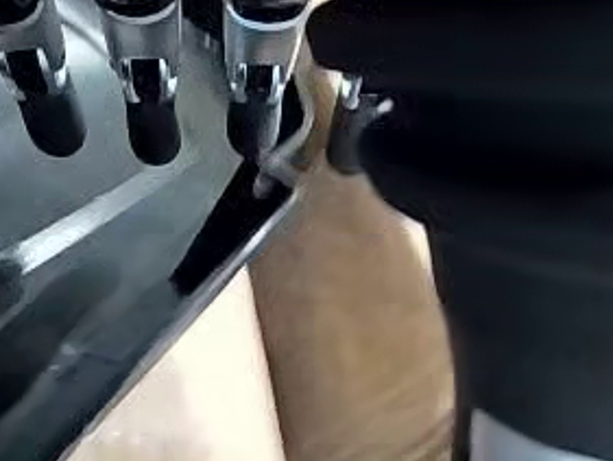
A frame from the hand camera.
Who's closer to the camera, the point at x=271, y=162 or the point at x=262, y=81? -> The point at x=262, y=81
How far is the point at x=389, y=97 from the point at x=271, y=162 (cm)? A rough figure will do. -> 11 cm
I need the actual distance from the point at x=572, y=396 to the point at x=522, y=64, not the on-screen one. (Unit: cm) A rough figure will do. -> 3 cm
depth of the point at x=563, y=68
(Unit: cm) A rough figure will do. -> 6 cm
